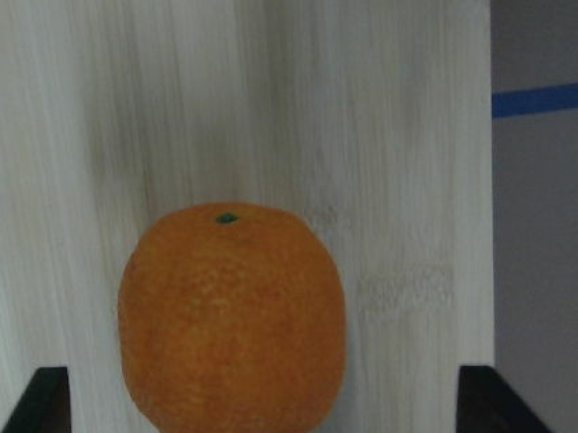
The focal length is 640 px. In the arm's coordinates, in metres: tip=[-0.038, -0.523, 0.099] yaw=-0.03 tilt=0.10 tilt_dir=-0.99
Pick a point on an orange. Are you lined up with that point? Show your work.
Orange: at (230, 303)
Where the gripper would land: (251, 351)
Error right in the picture ≈ -0.005 m
Error up in the picture ≈ 0.012 m
Picture right, in the arm's axes = (cos(yaw), sin(yaw)) = (cos(-0.03), sin(-0.03)) = (1.000, -0.030)
Picture up, in the arm's axes = (-sin(yaw), cos(yaw)) = (0.030, 1.000)
Move = error right × picture right + error up × picture up = -0.005 × (1.000, -0.030) + 0.012 × (0.030, 1.000) = (-0.005, 0.012) m
Target = tip + move = (-0.038, -0.523) + (-0.005, 0.012) = (-0.043, -0.511) m
Length of the move = √((-0.005)² + 0.012²) = 0.013 m
Lined up (within 0.02 m)? 0.013 < 0.02, so yes
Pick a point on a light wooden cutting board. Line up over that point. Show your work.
Light wooden cutting board: at (43, 73)
Where the gripper would land: (251, 351)
Error right in the picture ≈ -0.064 m
Error up in the picture ≈ 0.073 m
Picture right, in the arm's axes = (cos(yaw), sin(yaw)) = (cos(-0.03), sin(-0.03)) = (1.000, -0.030)
Picture up, in the arm's axes = (-sin(yaw), cos(yaw)) = (0.030, 1.000)
Move = error right × picture right + error up × picture up = -0.064 × (1.000, -0.030) + 0.073 × (0.030, 1.000) = (-0.062, 0.075) m
Target = tip + move = (-0.038, -0.523) + (-0.062, 0.075) = (-0.100, -0.448) m
Length of the move = √((-0.062)² + 0.075²) = 0.097 m
Lined up before the move (within 0.02 m)? 0.097 ≥ 0.02, so no
